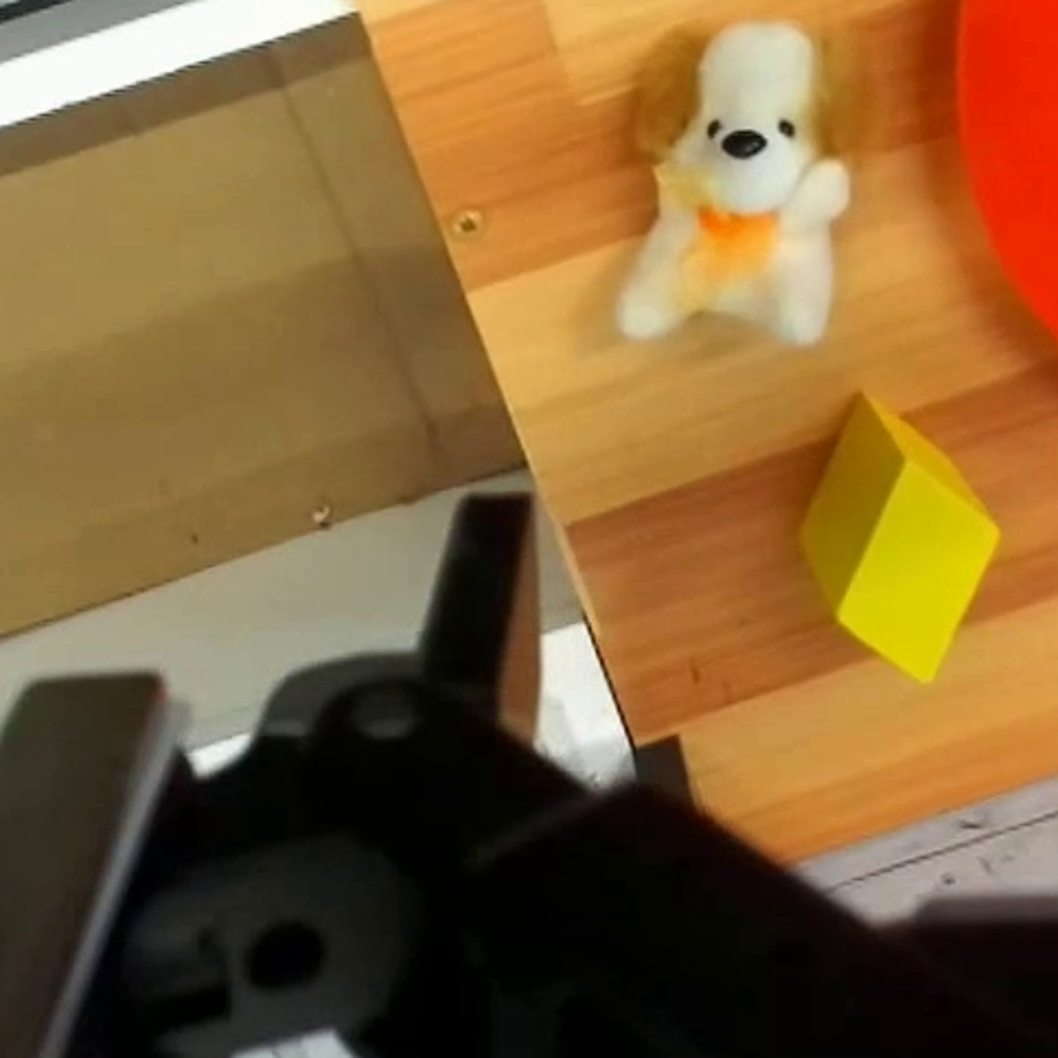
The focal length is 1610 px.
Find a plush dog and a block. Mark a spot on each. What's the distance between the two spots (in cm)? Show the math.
Plush dog: at (750, 101), depth: about 31.2 cm
Block: at (894, 524), depth: about 33.2 cm
Gap across the image: about 8.9 cm
Depth gap = 33.2 - 31.2 = 2.0 cm
Distance = sqrt(gap across the image^2 + depth gap^2) = sqrt(8.9^2 + 2.0^2) = 9.1 cm
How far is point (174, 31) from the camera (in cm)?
33.2
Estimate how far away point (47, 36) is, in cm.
34.8
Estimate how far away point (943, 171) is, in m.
0.35
